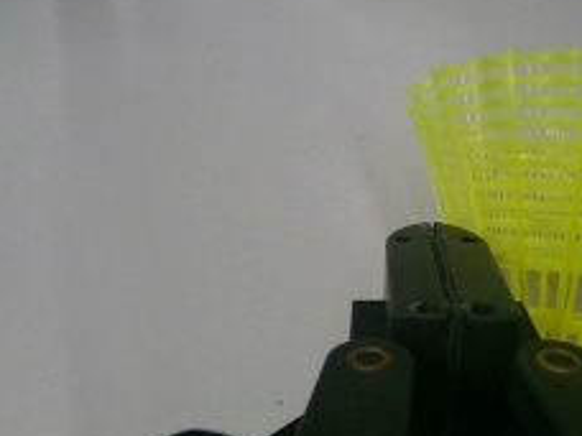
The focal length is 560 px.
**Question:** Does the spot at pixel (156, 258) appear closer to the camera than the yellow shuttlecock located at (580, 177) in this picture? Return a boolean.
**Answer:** False

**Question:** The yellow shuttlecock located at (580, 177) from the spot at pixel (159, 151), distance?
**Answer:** 12.6 cm.

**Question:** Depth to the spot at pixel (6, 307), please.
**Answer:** 17.2 cm.

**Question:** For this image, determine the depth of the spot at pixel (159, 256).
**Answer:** 16.2 cm.

